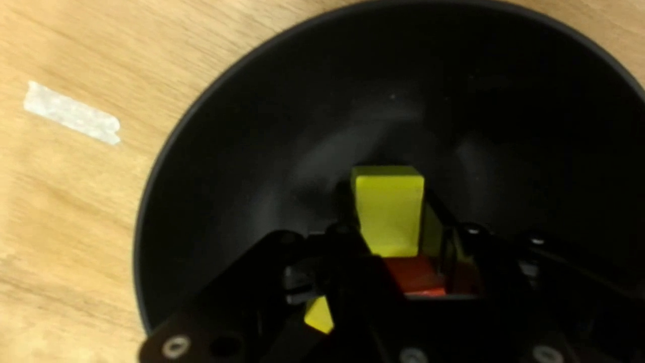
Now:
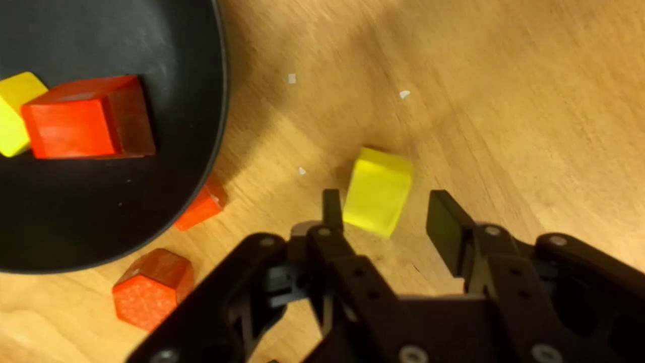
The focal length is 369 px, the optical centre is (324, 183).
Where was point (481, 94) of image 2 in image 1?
out of view
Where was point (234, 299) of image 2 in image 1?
on the gripper
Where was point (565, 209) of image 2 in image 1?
out of view
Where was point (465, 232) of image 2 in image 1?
on the gripper
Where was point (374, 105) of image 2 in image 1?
out of view
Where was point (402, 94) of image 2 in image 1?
out of view
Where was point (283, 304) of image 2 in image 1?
on the gripper
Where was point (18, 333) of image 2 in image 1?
out of view
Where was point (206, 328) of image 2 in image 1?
on the gripper
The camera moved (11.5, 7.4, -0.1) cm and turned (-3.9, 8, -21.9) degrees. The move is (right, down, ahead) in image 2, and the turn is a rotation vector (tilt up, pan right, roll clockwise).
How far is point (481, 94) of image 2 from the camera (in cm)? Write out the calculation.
Same point in image 1: out of view, so can't triangulate
Depth by eye ≈ 19.5 cm
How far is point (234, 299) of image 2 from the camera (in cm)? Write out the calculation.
Same point in image 1: it moves with the camera, so can't triangulate
Depth by eye ≈ 9.2 cm
